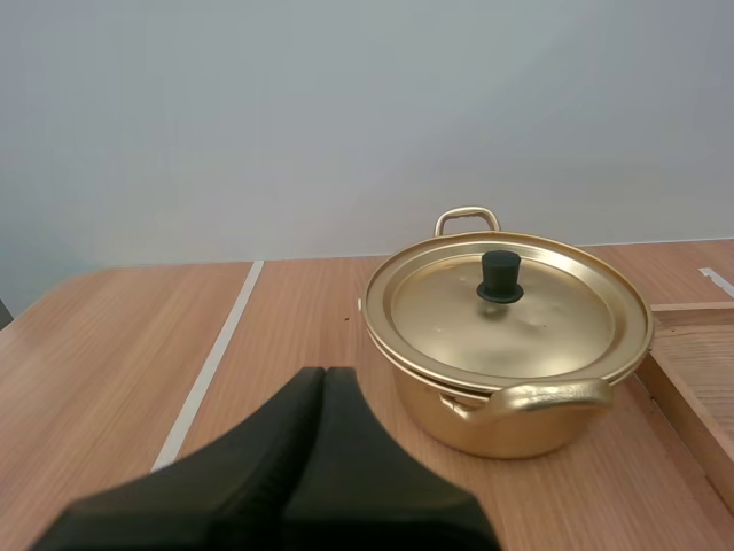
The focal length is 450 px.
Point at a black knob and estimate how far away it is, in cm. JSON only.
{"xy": [499, 277], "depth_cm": 26.3}
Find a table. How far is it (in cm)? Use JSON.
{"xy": [116, 346], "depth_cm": 37.8}
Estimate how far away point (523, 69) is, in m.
0.391
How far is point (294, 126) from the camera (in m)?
0.422
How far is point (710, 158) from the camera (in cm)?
43.0
